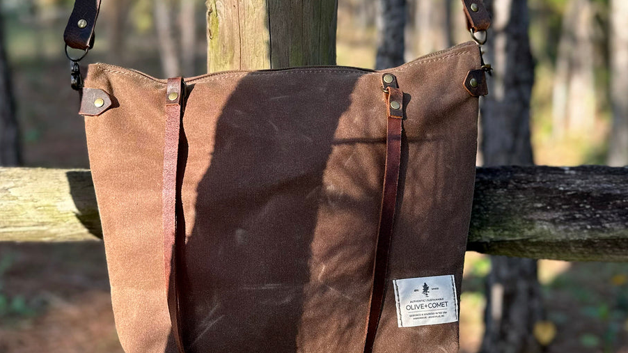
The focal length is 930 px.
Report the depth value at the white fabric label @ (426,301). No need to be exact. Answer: 93 cm
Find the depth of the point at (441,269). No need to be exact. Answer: 93 cm
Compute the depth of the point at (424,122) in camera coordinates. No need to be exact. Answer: 92 cm
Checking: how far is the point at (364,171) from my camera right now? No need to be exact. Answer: 91 cm
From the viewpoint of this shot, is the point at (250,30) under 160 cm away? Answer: yep
